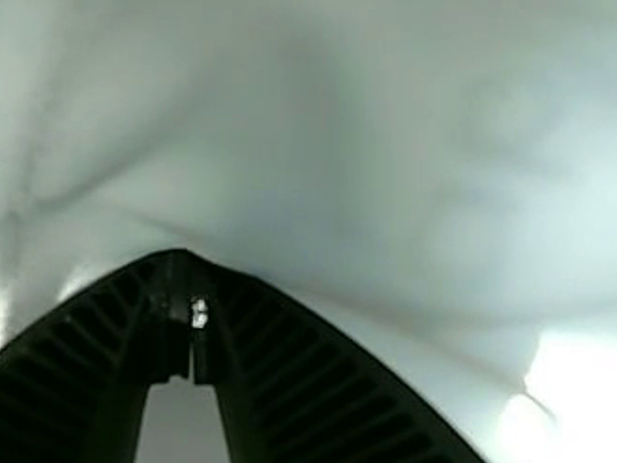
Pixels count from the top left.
Looking through the camera, the point at [317, 15] is about 4.8 inches away.
From the lens, the point at [370, 107] is about 5.1 inches away.
The point at [205, 85] lies at a distance from the point at [74, 19] of about 0.9 inches.
The point at [74, 19] appears at a camera distance of 4.7 inches.
The range from the camera to the point at [59, 32] is 4.8 inches.
Looking through the camera, the point at [205, 85] is about 5.1 inches away.
